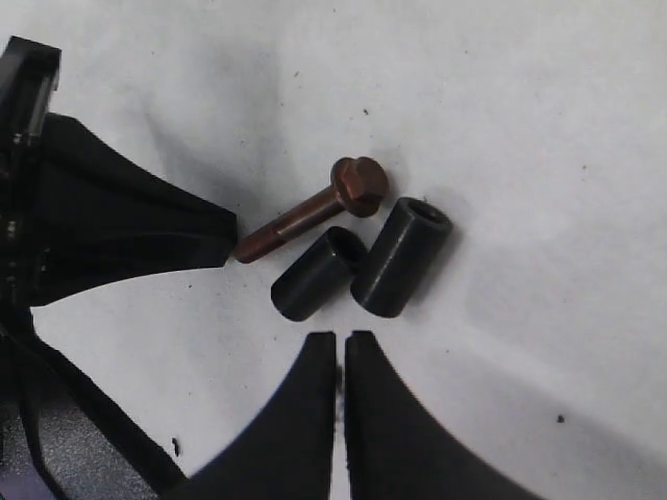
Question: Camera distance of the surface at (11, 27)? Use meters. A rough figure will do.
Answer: 0.31 meters

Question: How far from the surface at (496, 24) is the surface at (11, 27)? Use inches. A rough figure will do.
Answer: 12 inches

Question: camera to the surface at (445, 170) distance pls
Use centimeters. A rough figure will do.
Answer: 15 centimeters

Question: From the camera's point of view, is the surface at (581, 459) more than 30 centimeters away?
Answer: no

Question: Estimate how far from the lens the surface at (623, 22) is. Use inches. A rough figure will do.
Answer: 5 inches

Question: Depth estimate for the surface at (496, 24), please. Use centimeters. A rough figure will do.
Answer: 14 centimeters

